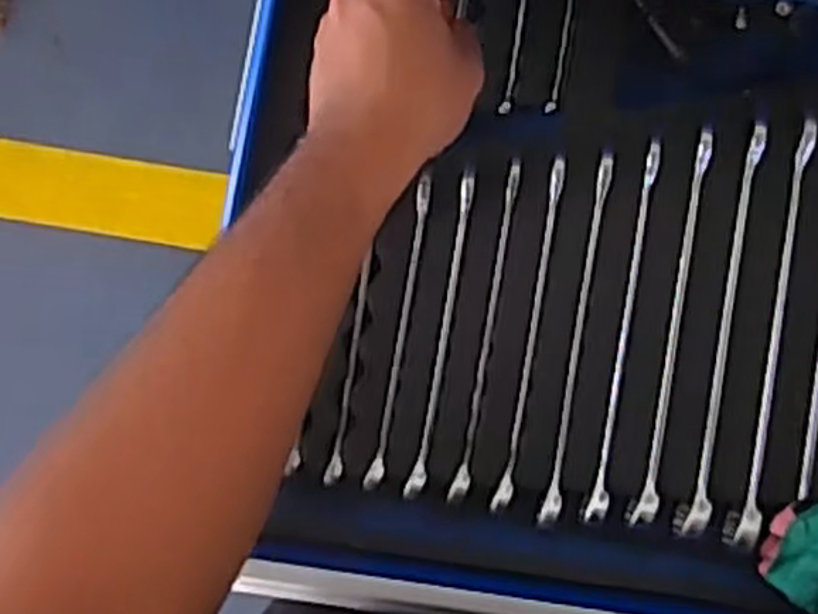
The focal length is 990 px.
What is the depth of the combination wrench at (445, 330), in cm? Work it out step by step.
Opposite edges: (473, 168), (412, 497)
True span parallel to the image plane ≈ 18.7 cm
Span in the image = √((473 − 412)² + (497 − 168)²) = 335 px
Distance = focal length × true span / span in the image = 990 × 18.7 / 335 = 55.3 cm
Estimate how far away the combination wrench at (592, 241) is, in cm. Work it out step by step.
Opposite edges: (611, 154), (548, 523)
True span parallel to the image plane ≈ 21.1 cm
Span in the image = √((611 − 548)² + (523 − 154)²) = 374 px
Distance = focal length × true span / span in the image = 990 × 21.1 / 374 = 55.9 cm
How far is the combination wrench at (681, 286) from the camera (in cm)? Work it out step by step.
Opposite edges: (713, 130), (643, 523)
True span parallel to the image plane ≈ 22.3 cm
Span in the image = √((713 − 643)² + (523 − 130)²) = 399 px
Distance = focal length × true span / span in the image = 990 × 22.3 / 399 = 55.3 cm
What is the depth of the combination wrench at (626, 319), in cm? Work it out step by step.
Opposite edges: (660, 140), (595, 522)
True span parallel to the image plane ≈ 21.7 cm
Span in the image = √((660 − 595)² + (522 − 140)²) = 387 px
Distance = focal length × true span / span in the image = 990 × 21.7 / 387 = 55.5 cm
